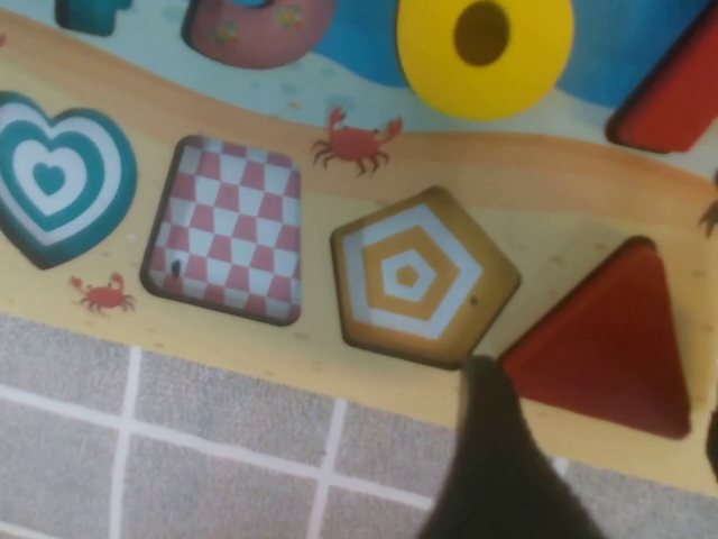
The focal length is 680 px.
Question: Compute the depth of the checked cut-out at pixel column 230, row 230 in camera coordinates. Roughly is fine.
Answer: 0.14 m

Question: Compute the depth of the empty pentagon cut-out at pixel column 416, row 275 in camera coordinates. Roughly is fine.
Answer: 0.13 m

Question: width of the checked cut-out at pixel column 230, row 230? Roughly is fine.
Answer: 0.03 m

